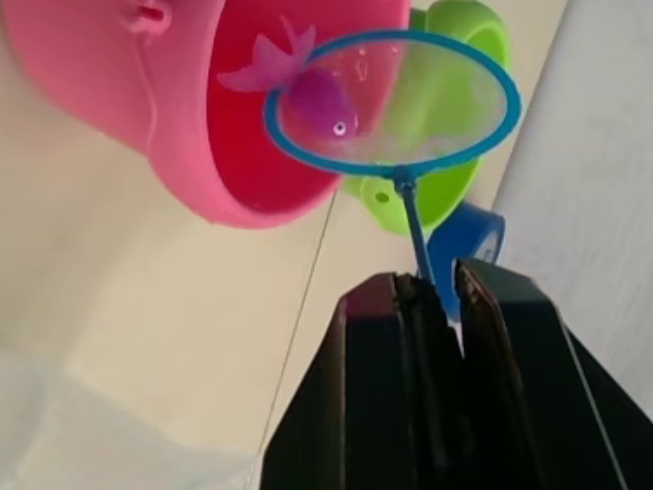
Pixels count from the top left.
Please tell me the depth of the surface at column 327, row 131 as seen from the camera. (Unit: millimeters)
roughly 197 millimeters
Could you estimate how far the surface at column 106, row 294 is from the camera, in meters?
roughly 0.300 meters
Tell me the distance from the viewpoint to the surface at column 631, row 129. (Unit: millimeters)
roughly 728 millimeters
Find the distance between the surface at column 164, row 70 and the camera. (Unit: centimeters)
roughly 17.5 centimeters
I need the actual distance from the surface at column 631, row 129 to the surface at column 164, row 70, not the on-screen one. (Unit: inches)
roughly 26.6 inches
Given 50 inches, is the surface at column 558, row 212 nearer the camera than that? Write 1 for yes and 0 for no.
1
